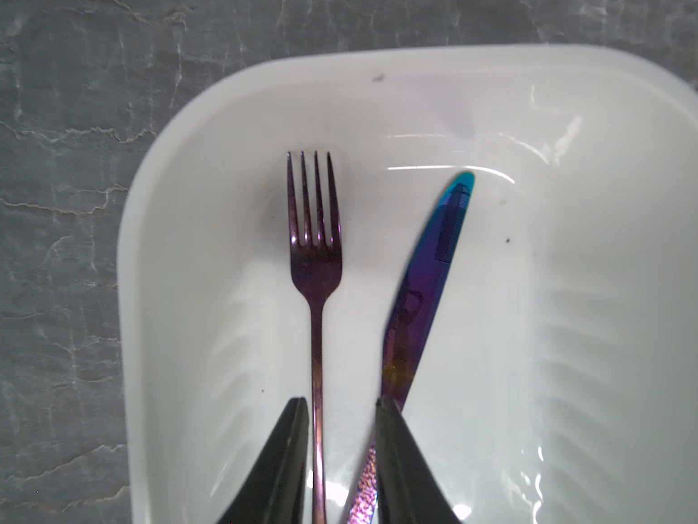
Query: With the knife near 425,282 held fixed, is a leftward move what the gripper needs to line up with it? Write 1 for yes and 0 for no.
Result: 0
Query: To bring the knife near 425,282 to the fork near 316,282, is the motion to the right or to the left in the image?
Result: left
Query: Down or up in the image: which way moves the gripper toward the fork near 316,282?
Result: up
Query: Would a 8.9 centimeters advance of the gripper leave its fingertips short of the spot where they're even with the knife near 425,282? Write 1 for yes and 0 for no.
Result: 0
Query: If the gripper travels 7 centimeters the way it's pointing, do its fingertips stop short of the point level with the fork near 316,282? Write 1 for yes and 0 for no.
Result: 0
